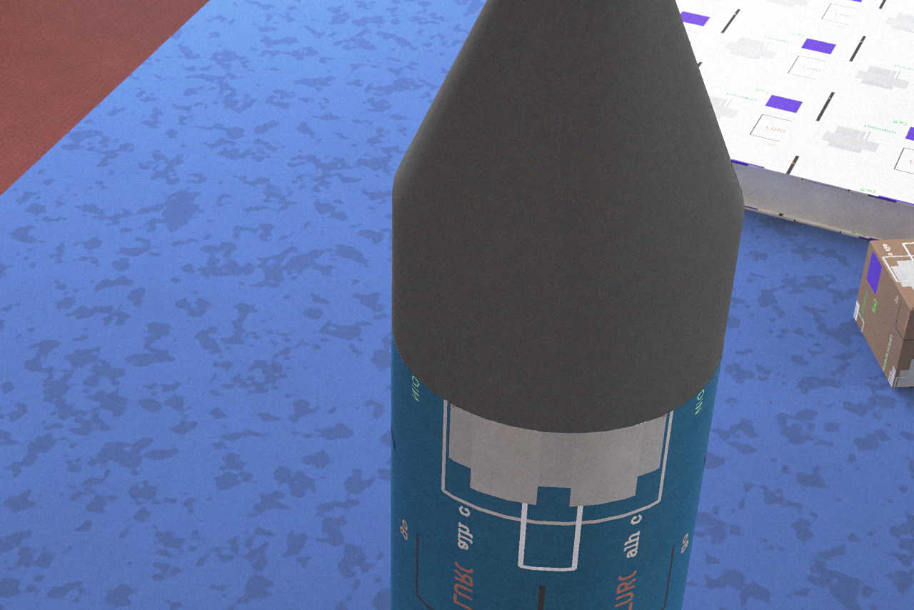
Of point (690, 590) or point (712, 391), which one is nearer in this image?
point (712, 391)

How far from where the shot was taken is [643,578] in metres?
0.371

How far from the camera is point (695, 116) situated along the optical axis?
0.319m

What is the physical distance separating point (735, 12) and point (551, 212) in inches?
20.02

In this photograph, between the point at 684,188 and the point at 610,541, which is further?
the point at 610,541

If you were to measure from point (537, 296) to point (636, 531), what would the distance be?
0.238 ft

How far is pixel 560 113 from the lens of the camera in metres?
0.307

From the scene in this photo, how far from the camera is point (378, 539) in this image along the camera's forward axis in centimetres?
52.0

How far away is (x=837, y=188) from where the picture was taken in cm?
66.4

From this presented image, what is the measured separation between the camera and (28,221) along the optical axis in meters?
0.663

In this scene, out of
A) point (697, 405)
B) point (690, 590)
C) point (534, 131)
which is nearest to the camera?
point (534, 131)

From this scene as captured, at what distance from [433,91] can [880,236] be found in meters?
0.223

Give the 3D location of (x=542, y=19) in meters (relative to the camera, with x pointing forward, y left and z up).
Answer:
(0.305, -0.016, 0.054)

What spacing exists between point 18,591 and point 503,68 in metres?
0.273

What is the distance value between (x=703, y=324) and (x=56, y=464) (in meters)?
0.286

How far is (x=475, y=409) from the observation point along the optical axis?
0.339 metres

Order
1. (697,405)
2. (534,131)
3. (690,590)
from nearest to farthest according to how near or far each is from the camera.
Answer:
(534,131)
(697,405)
(690,590)

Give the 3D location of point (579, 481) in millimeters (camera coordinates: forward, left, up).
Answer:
(344, -26, -38)

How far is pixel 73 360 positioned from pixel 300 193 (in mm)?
140

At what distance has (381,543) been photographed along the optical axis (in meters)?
0.518

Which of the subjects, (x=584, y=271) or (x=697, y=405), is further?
(x=697, y=405)

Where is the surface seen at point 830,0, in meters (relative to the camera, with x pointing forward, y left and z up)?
(0.803, -0.188, 0.153)

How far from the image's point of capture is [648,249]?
1.034 feet
